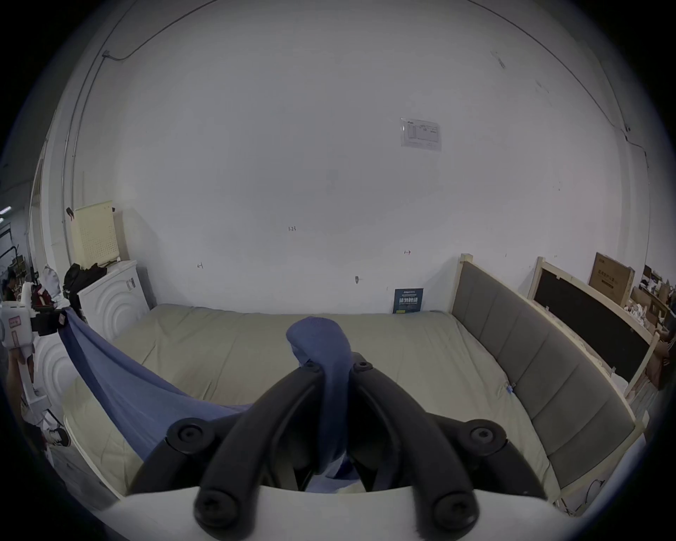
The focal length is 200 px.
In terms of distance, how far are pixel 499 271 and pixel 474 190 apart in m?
0.575

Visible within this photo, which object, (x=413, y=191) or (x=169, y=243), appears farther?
(x=169, y=243)

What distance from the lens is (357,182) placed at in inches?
35.84

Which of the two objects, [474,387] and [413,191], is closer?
[474,387]

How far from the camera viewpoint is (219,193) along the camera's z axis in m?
0.920

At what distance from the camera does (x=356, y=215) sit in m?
0.966

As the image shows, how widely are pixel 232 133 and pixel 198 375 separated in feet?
3.830

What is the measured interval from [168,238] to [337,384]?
1.470m

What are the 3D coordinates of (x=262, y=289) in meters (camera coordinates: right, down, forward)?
(-0.440, 0.107, 1.104)

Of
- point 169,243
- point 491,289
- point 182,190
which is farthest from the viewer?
point 169,243

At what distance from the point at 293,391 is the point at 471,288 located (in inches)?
40.50

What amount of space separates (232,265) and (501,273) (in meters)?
1.709

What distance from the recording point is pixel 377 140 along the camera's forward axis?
0.832 metres

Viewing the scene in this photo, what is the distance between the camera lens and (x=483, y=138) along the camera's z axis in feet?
2.546

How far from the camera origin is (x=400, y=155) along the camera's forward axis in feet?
2.805

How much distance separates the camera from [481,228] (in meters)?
0.963

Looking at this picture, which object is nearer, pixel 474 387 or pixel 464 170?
pixel 474 387

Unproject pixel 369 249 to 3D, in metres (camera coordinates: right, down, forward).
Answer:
(0.163, -0.109, 1.025)

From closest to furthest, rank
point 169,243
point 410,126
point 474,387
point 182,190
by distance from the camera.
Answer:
point 474,387 < point 410,126 < point 182,190 < point 169,243

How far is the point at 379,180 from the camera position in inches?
35.55

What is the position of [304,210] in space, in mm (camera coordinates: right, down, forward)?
(-168, -299, 959)

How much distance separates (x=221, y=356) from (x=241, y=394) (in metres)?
0.240

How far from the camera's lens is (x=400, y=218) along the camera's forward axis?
96.6 cm
